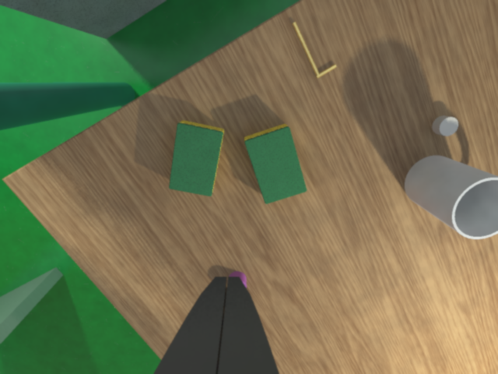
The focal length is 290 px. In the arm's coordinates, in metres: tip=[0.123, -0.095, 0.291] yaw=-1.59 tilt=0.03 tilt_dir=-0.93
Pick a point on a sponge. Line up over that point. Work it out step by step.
Sponge: pixel (195, 157)
Where the gripper would land: (234, 157)
Error right in the image ≈ -0.053 m
Error up in the image ≈ 0.007 m
Image right, in the arm's axes = (cos(yaw), sin(yaw)) = (cos(-1.59), sin(-1.59)) = (-0.019, -1.000)
Image up, in the arm's axes = (-sin(yaw), cos(yaw)) = (1.000, -0.019)
Move = error right · image right + error up · image up = -0.053 · (-0.019, -1.000) + 0.007 · (1.000, -0.019) = (0.008, 0.053) m
New position = tip + move = (0.123, -0.095) + (0.008, 0.053) = (0.131, -0.042) m
Distance to move = √(0.008² + 0.053²) = 0.054 m
Already lined up (within 0.02 m)? 0.054 ≥ 0.02, so no
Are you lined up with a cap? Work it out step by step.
Cap: pixel (445, 125)
Where the gripper would land: (234, 157)
Error right in the image ≈ 0.294 m
Error up in the image ≈ 0.053 m
Image right, in the arm's axes = (cos(yaw), sin(yaw)) = (cos(-1.59), sin(-1.59)) = (-0.019, -1.000)
Image up, in the arm's axes = (-sin(yaw), cos(yaw)) = (1.000, -0.019)
Move = error right · image right + error up · image up = 0.294 · (-0.019, -1.000) + 0.053 · (1.000, -0.019) = (0.047, -0.295) m
New position = tip + move = (0.123, -0.095) + (0.047, -0.295) = (0.170, -0.390) m
Distance to move = √(0.047² + (-0.295)²) = 0.299 m
Lined up (within 0.02 m)? 0.299 ≥ 0.02, so no
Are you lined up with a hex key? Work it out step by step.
Hex key: pixel (309, 54)
Where the gripper would land: (234, 157)
Error right in the image ≈ 0.097 m
Error up in the image ≈ 0.140 m
Image right, in the arm's axes = (cos(yaw), sin(yaw)) = (cos(-1.59), sin(-1.59)) = (-0.019, -1.000)
Image up, in the arm's axes = (-sin(yaw), cos(yaw)) = (1.000, -0.019)
Move = error right · image right + error up · image up = 0.097 · (-0.019, -1.000) + 0.140 · (1.000, -0.019) = (0.138, -0.100) m
New position = tip + move = (0.123, -0.095) + (0.138, -0.100) = (0.261, -0.195) m
Distance to move = √(0.138² + (-0.100)²) = 0.170 m
Lined up (within 0.02 m)? 0.170 ≥ 0.02, so no
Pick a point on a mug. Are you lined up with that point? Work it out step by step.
Mug: pixel (445, 189)
Where the gripper would land: (234, 157)
Error right in the image ≈ 0.266 m
Error up in the image ≈ -0.018 m
Image right, in the arm's axes = (cos(yaw), sin(yaw)) = (cos(-1.59), sin(-1.59)) = (-0.019, -1.000)
Image up, in the arm's axes = (-sin(yaw), cos(yaw)) = (1.000, -0.019)
Move = error right · image right + error up · image up = 0.266 · (-0.019, -1.000) + (-0.018) · (1.000, -0.019) = (-0.023, -0.266) m
New position = tip + move = (0.123, -0.095) + (-0.023, -0.266) = (0.100, -0.361) m
Distance to move = √((-0.023)² + (-0.266)²) = 0.267 m
Lined up (within 0.02 m)? 0.267 ≥ 0.02, so no
